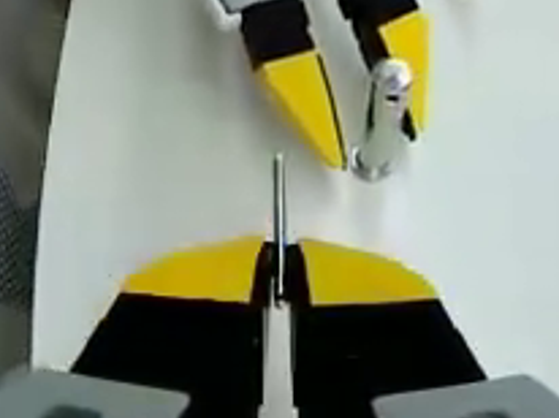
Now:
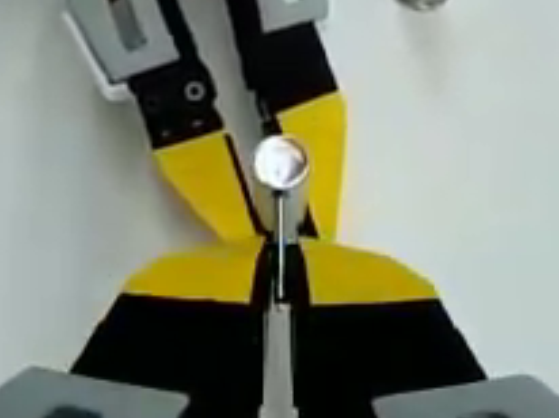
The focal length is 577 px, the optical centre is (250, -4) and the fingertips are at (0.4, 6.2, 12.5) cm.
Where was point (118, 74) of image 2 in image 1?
[234, 6]
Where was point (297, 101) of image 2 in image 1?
[388, 19]
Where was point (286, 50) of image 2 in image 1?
out of view
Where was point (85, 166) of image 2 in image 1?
[182, 111]
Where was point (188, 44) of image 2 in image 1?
out of view
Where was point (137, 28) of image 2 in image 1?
out of view
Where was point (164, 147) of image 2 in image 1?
[272, 61]
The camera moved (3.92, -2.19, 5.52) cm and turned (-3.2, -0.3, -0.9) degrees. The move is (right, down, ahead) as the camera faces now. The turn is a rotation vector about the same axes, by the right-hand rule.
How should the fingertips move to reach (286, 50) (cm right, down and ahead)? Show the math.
Same point in image 1: out of view, so can't triangulate
Depth ≈ 16.2 cm
Right of the camera = (x - centre x) × depth / focal length = (286 - 250) × 16.2 / 577 = 1.0 cm
Down from the camera = (y - centre y) × depth / focal length = (50 - (-4)) × 16.2 / 577 = 1.5 cm
From the fingertips = (right, down, depth) - fingertips = (1.0, 1.5, 16.2) - (0.4, 6.2, 12.5) = (0.6, -4.7, 3.7) cm
Between the fingers? no
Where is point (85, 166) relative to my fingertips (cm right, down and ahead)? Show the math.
Same point in image 1: (182, 111)
Lens distortion: too large to triangulate
Depth ≈ 19.3 cm
Right of the camera ≈ -5.9 cm
Down from the camera ≈ 6.1 cm
From the fingertips = (right, down, depth) - fingertips = (-5.9, 6.1, 19.3) - (0.4, 6.2, 12.5) = (-6.3, -0.1, 6.8) cm
Between the fingers? no
